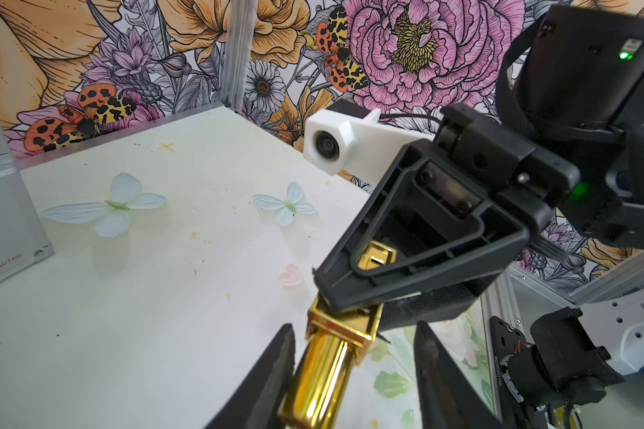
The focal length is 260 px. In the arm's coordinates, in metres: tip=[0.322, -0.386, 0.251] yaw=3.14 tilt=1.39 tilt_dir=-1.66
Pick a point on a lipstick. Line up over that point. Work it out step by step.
Lipstick: at (322, 372)
Going straight down, the gripper lands at: (357, 337)
Error right in the picture ≈ -0.014 m
Error up in the picture ≈ -0.014 m
Picture right, in the arm's axes = (cos(yaw), sin(yaw)) = (cos(3.14), sin(3.14)) = (-1.000, 0.002)
Picture up, in the arm's axes = (-sin(yaw), cos(yaw)) = (-0.002, -1.000)
Move = error right × picture right + error up × picture up = -0.014 × (-1.000, 0.002) + (-0.014) × (-0.002, -1.000) = (0.014, 0.014) m
Goal = tip + move = (0.322, -0.386) + (0.014, 0.014) = (0.336, -0.372) m
Length of the move = √(0.014² + 0.014²) = 0.01980 m
Lined up before the move (within 0.02 m)? 0.01980 < 0.02, so yes
